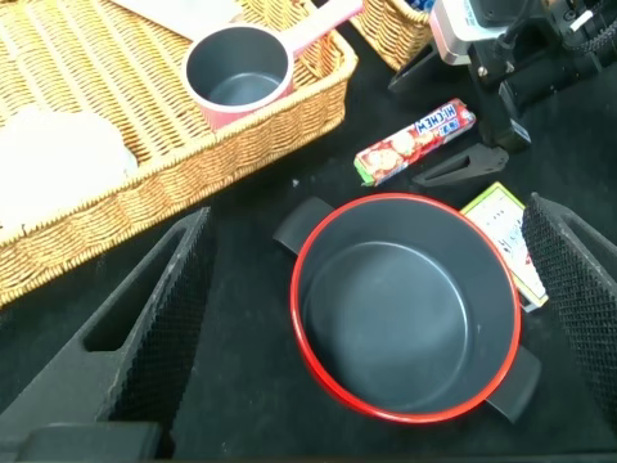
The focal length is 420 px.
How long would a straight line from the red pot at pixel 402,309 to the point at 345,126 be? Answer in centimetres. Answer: 17.9 cm
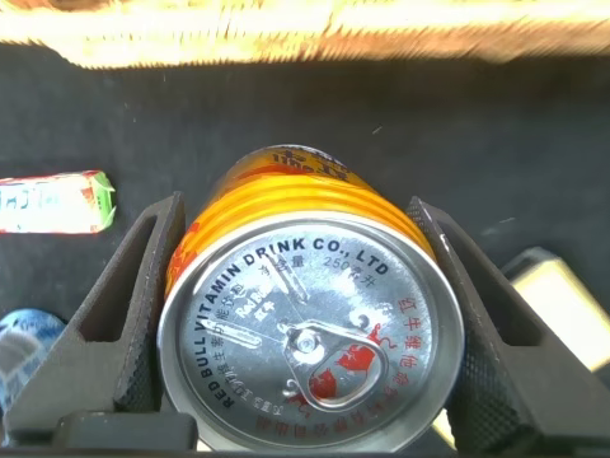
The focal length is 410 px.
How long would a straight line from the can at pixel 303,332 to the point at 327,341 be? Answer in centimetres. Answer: 0.6 cm
